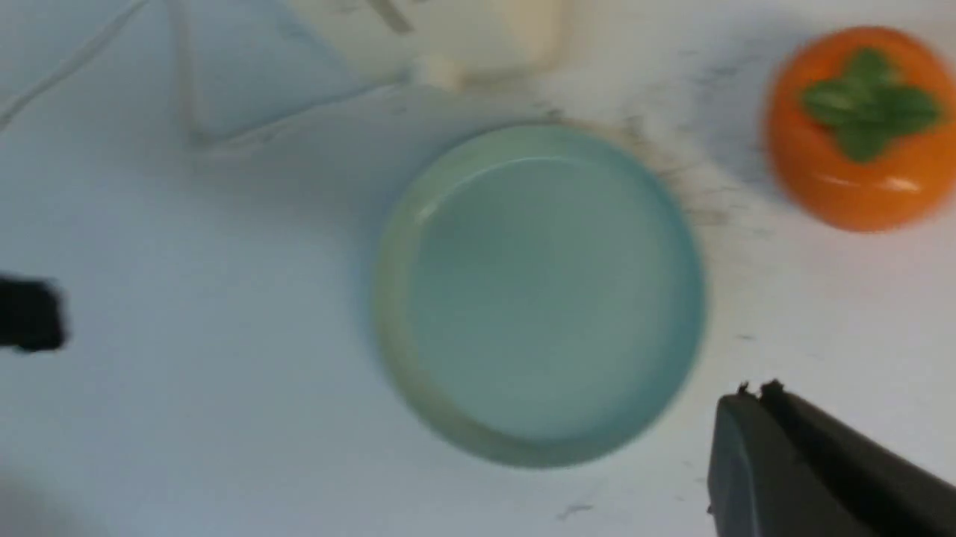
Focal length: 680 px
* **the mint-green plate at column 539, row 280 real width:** 7 in.
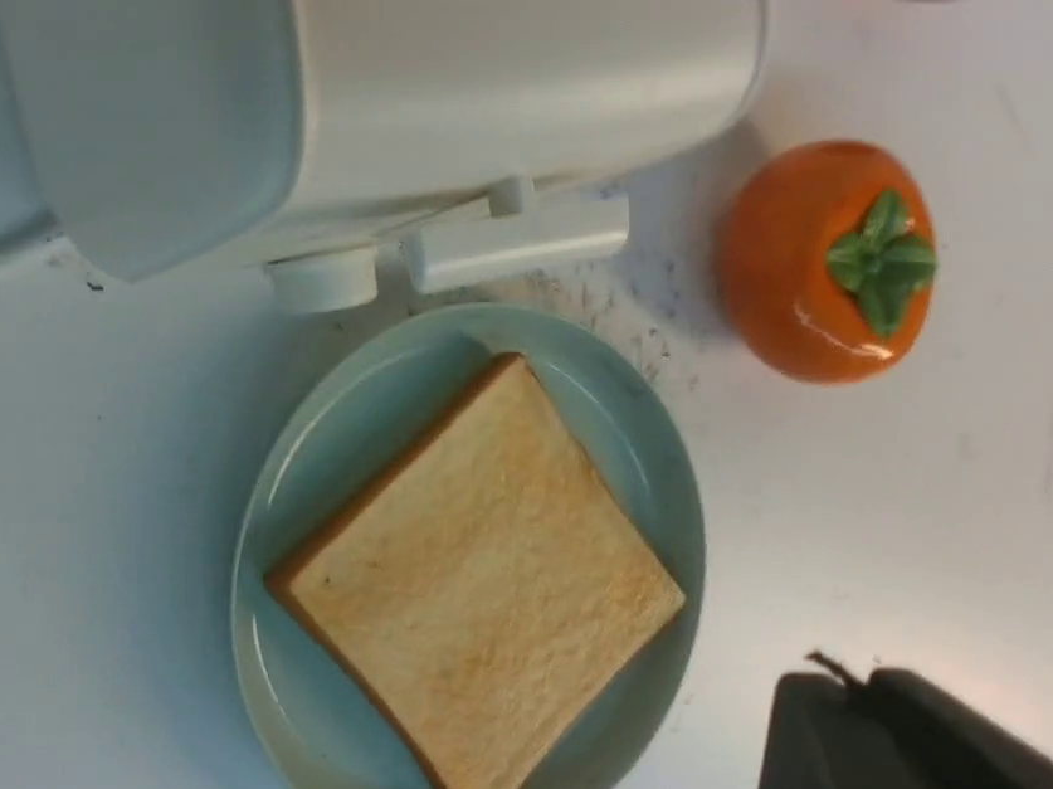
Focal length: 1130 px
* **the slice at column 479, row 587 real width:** 4 in.
